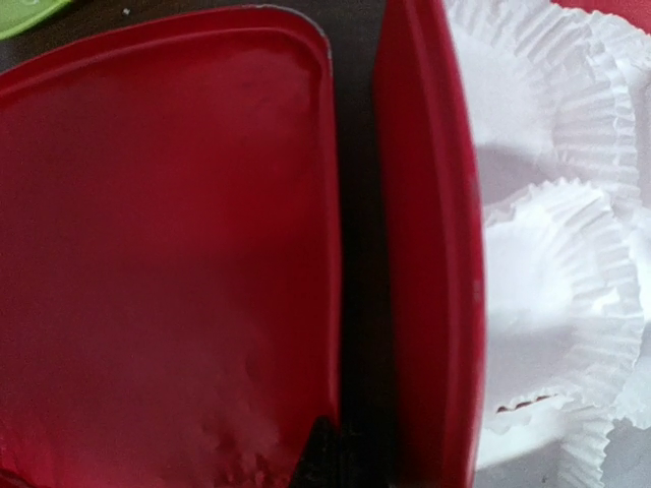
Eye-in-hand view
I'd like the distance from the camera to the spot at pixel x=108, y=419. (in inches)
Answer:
about 4.1 in
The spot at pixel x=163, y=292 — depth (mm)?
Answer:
about 103 mm
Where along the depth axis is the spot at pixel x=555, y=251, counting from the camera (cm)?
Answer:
about 9.1 cm
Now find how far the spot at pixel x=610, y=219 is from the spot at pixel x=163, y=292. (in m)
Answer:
about 0.141 m
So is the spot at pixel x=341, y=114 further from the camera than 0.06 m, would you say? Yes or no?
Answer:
yes
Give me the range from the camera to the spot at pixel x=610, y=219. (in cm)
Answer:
about 7.7 cm
